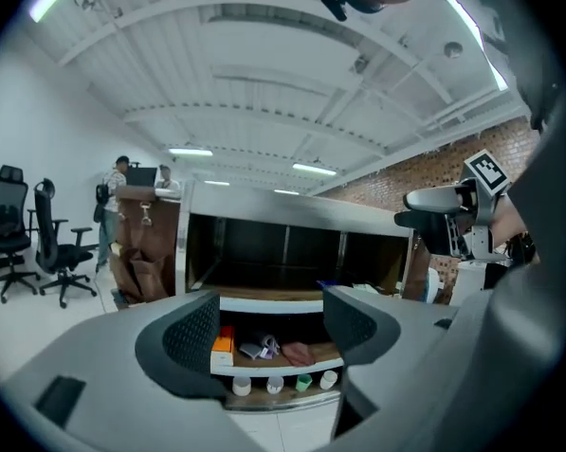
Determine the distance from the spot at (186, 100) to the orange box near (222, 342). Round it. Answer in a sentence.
The segment joining the spot at (186, 100) and the orange box near (222, 342) has a length of 313 cm.
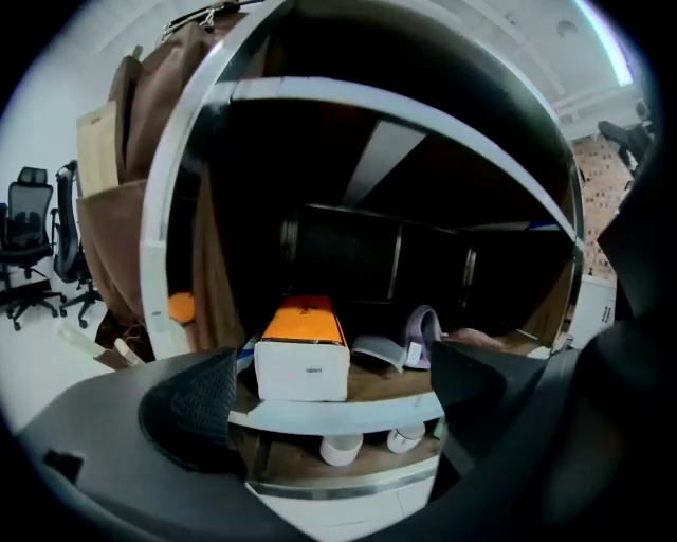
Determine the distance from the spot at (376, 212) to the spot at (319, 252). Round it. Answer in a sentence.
The segment joining the spot at (376, 212) and the spot at (319, 252) has a length of 23 cm.
